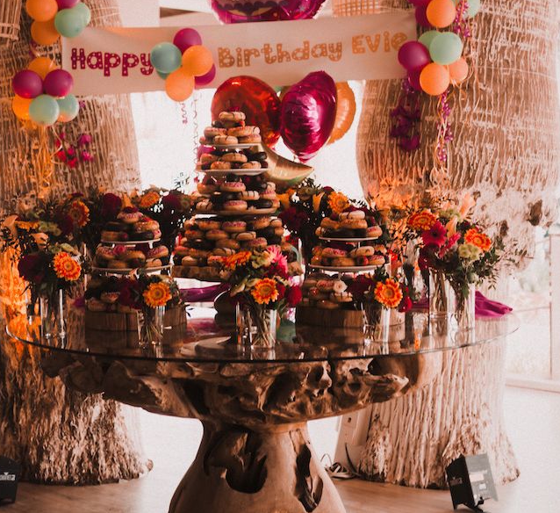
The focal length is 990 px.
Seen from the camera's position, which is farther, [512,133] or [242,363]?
[512,133]

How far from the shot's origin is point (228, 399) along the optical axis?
10.6ft

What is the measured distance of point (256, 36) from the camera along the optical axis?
4502 mm

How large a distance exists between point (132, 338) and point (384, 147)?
1.91 m

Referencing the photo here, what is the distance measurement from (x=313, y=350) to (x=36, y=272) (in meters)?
1.13

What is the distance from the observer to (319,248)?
11.9 feet

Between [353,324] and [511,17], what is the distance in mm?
1918

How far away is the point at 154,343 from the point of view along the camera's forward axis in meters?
3.17

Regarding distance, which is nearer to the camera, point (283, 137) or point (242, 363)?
point (242, 363)

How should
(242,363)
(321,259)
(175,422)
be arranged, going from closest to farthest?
(242,363), (321,259), (175,422)

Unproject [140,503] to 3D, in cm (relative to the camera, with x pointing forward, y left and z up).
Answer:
(449, 63, -112)

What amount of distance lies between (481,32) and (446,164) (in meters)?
0.62

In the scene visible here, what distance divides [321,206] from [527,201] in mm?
1255

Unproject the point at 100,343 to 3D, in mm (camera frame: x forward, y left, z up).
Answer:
(3157, 574, -279)

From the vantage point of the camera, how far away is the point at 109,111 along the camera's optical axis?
15.9 feet

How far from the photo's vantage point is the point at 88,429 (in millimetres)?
4816

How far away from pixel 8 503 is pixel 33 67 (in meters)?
2.01

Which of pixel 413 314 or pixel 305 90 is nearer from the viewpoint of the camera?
pixel 413 314

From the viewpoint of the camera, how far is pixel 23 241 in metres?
4.00

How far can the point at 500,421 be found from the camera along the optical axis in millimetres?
4812

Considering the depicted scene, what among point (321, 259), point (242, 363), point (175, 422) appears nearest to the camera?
point (242, 363)

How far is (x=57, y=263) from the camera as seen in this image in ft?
11.4

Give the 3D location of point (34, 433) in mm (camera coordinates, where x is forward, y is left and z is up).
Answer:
(4811, 1196, -863)
